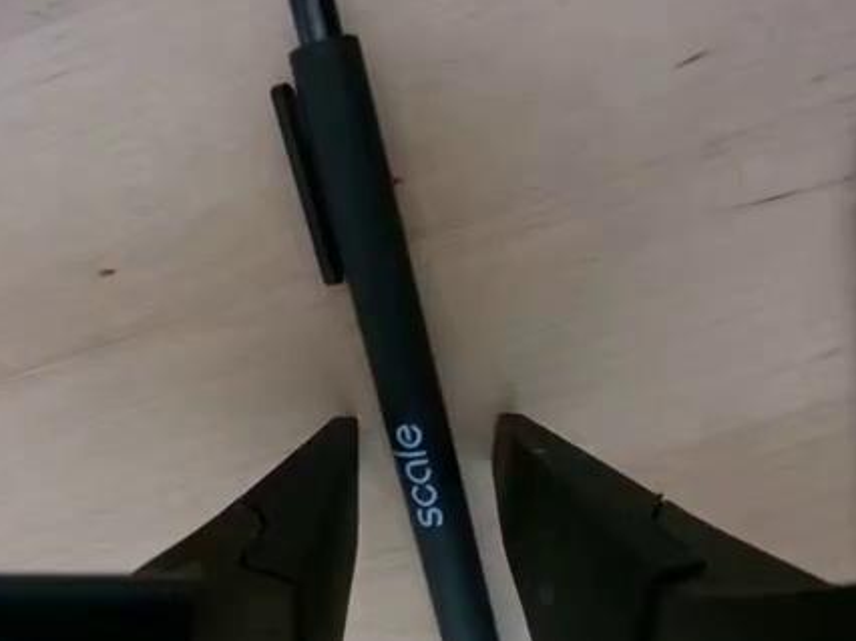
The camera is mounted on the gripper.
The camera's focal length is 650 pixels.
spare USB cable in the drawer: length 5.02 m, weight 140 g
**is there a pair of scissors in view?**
No, there are no scissors in view.

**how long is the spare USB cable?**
The spare USB cable is 5.02 m long.

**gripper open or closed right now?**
The gripper is open.

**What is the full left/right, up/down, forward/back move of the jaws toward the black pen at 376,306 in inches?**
The TCP reaches the black pen at 376,306 after a tool-frame translation of 0.3 inches left, 1.0 inches up and 0.2 inches back.

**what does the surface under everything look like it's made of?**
Light-coloured wood

